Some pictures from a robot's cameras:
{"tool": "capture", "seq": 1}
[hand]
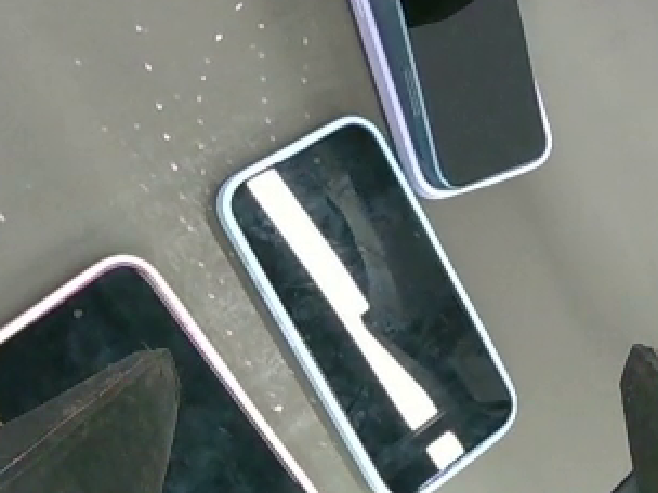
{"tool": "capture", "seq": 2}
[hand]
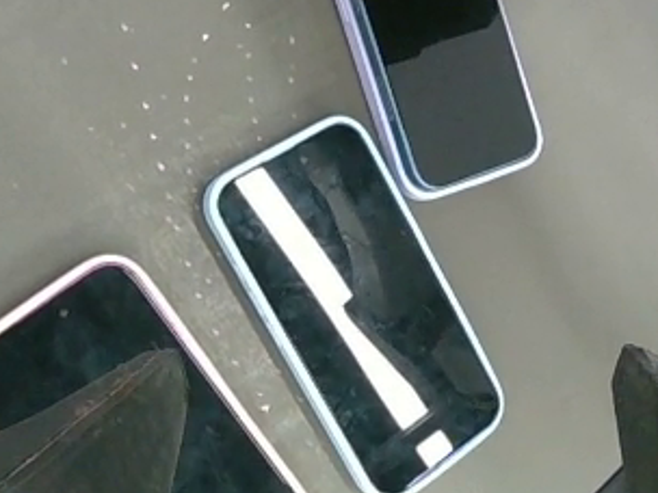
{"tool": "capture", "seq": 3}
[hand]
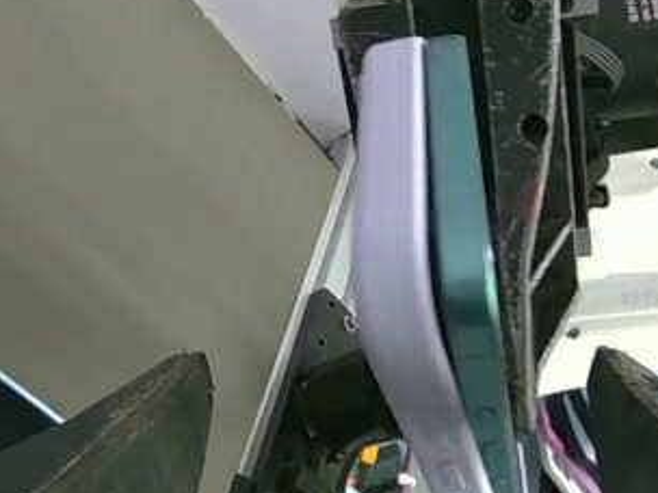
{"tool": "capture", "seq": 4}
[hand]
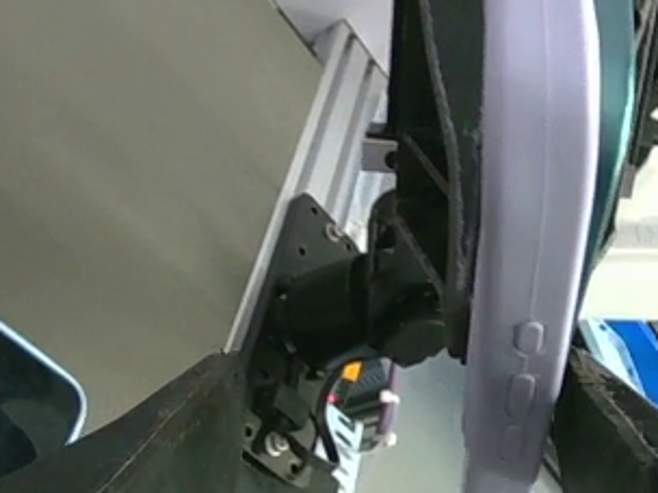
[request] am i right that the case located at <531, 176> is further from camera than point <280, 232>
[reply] No
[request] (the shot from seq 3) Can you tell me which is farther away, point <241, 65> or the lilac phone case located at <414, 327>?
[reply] point <241, 65>
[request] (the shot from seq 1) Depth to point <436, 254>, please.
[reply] It's 0.356 m away.
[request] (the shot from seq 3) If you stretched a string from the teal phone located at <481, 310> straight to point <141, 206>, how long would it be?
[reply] Somewhere around 0.428 m.
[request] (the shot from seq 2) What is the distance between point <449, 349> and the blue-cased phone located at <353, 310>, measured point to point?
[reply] Best guess: 0.047 m.
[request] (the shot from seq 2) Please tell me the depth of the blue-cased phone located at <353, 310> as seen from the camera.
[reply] Somewhere near 0.345 m.
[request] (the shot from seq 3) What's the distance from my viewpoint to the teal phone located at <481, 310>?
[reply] Somewhere near 0.126 m.
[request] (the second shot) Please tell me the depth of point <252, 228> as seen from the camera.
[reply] About 0.332 m from the camera.
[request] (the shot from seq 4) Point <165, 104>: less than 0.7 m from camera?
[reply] Yes
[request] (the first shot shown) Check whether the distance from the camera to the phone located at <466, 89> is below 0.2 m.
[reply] No
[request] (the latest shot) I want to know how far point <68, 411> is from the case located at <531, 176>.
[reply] The distance is about 0.317 m.
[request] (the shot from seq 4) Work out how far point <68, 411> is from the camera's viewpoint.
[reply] Maybe 0.381 m.
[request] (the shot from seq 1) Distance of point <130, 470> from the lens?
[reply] Roughly 0.128 m from the viewpoint.
